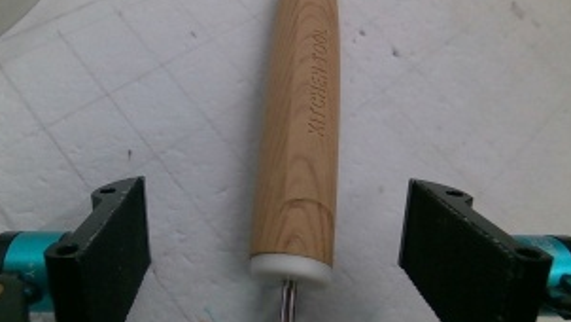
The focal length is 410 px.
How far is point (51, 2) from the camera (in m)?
0.126
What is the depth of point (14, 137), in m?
0.109
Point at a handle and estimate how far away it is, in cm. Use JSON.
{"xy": [295, 188], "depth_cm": 10.0}
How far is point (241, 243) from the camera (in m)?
0.112
